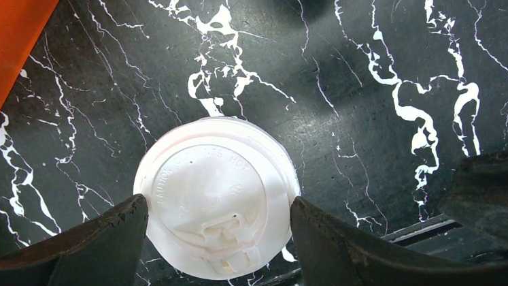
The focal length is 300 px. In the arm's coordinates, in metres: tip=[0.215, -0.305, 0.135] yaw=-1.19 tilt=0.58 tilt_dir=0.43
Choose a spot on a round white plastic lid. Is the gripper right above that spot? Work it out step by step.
Round white plastic lid: pixel (216, 180)
Where the gripper would land: (217, 201)
Error right in the picture ~ -0.001 m
Error up in the picture ~ 0.012 m
Picture right, in the arm's axes = (cos(yaw), sin(yaw)) = (cos(-1.19), sin(-1.19)) = (0.372, -0.928)
Picture up, in the arm's axes = (-sin(yaw), cos(yaw)) = (0.928, 0.372)
Move = error right * picture right + error up * picture up = -0.001 * (0.372, -0.928) + 0.012 * (0.928, 0.372) = (0.011, 0.005) m
Goal = tip + move = (0.215, -0.305) + (0.011, 0.005) = (0.226, -0.300) m
Length of the move = sqrt(0.011**2 + 0.005**2) = 0.012 m
Lined up (within 0.02 m)? 0.012 < 0.02, so yes
